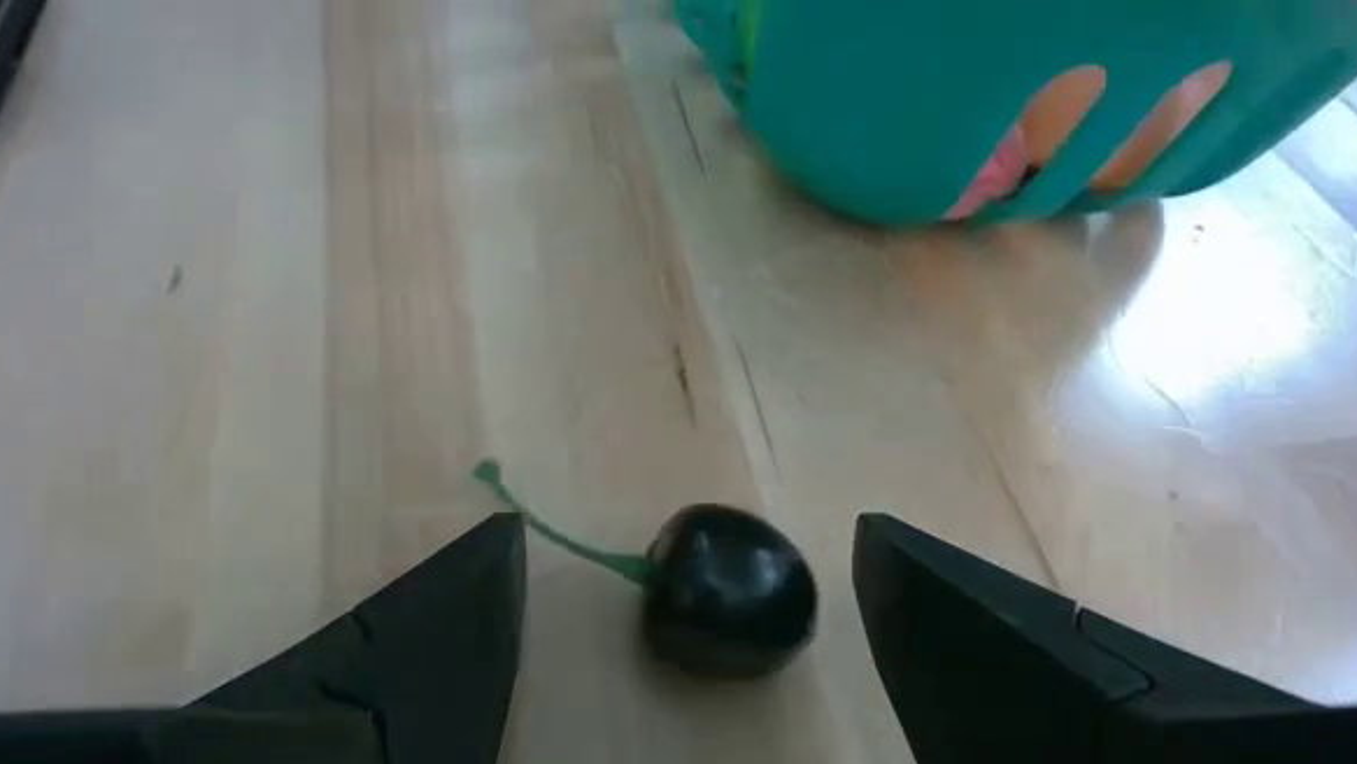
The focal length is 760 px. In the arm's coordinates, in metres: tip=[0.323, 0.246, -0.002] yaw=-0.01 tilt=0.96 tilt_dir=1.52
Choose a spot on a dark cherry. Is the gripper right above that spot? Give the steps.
Dark cherry: at (727, 590)
Spot straight below the gripper: (714, 548)
Error right in the image ≈ 0.000 m
Error up in the image ≈ -0.009 m
Image right, in the arm's axes = (cos(yaw), sin(yaw)) = (cos(-0.01), sin(-0.01)) = (1.000, -0.010)
Image up, in the arm's axes = (-sin(yaw), cos(yaw)) = (0.010, 1.000)
Move = error right · image right + error up · image up = 0.000 · (1.000, -0.010) + (-0.009) · (0.010, 1.000) = (0.000, -0.009) m
Goal = tip + move = (0.323, 0.246) + (0.000, -0.009) = (0.323, 0.237) m
Distance to move = √(0.000² + (-0.009)²) = 0.009 m
Lined up (within 0.02 m)? 0.009 < 0.02, so yes
